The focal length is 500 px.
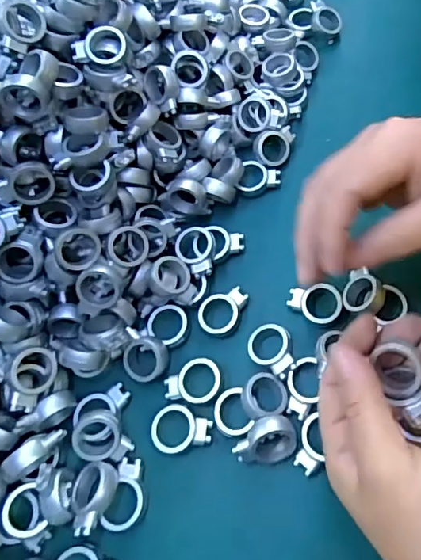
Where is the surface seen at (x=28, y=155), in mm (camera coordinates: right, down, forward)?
(-111, -80, 319)

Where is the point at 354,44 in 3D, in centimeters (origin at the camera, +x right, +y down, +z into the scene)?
(12.1, -19.9, 38.3)

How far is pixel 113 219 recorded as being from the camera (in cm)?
32.8

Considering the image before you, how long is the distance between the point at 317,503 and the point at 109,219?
0.668ft

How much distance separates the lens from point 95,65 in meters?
0.31

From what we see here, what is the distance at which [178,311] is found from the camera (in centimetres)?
33.0

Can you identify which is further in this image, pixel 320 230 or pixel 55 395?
pixel 55 395

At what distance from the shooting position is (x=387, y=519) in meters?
0.20

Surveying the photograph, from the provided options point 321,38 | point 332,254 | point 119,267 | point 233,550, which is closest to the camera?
point 332,254

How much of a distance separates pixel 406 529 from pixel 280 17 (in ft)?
1.18

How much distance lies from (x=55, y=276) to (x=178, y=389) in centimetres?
10.1

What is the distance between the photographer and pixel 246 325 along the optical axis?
1.061ft

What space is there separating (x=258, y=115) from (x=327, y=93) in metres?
0.06

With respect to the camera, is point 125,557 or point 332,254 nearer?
point 332,254

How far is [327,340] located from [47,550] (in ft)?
0.61

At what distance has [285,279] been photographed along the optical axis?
33.5 centimetres

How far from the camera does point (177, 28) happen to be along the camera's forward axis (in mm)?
330

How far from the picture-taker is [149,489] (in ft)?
1.01

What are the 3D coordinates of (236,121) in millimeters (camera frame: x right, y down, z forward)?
(19, -118, 355)

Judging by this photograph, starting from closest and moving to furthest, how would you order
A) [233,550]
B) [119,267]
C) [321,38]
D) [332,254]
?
1. [332,254]
2. [233,550]
3. [119,267]
4. [321,38]

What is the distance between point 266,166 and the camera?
1.152 ft

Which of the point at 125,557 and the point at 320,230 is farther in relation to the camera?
the point at 125,557

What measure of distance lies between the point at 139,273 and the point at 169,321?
36 mm
